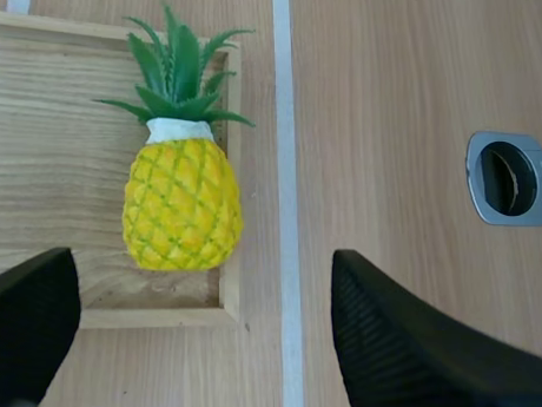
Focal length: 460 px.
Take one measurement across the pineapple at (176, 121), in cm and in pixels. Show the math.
Actual size ≈ 12.3 cm
Opposite edges: (172, 13), (182, 269)
Size in the image = √((182 - 172)² + (269 - 13)²) = 256 px
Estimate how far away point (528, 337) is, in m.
0.308
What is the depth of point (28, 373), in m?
0.094
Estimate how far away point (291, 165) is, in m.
0.290
